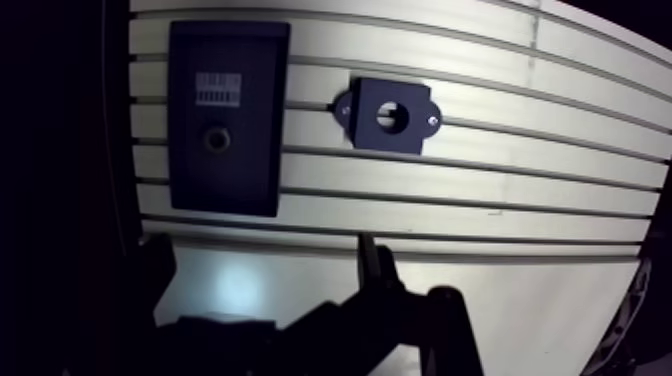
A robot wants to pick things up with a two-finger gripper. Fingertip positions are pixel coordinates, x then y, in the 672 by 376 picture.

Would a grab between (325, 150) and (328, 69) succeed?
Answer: No

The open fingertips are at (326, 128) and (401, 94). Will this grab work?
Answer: No

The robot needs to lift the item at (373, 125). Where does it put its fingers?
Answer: [[403, 155], [404, 76]]

